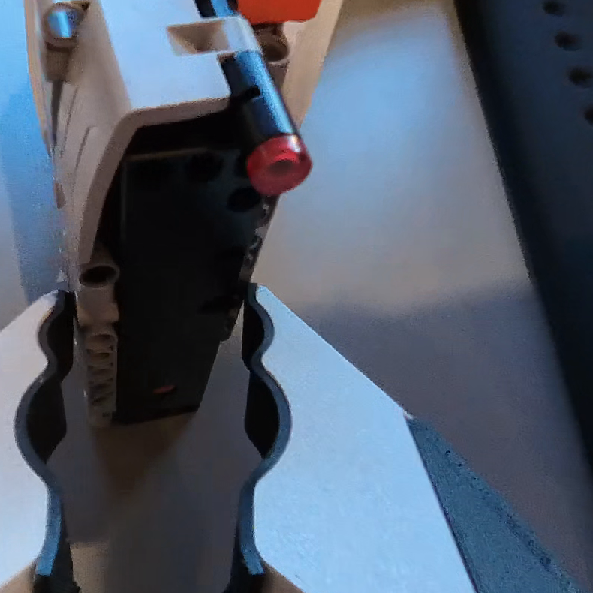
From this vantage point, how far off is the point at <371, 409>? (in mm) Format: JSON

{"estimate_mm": 99}

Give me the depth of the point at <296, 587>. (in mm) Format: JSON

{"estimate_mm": 67}

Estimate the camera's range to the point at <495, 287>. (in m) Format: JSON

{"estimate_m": 0.230}

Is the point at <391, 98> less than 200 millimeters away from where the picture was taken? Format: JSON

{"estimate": false}

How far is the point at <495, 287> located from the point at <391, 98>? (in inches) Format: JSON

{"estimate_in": 3.7}

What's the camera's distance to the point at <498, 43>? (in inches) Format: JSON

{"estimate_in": 11.3}

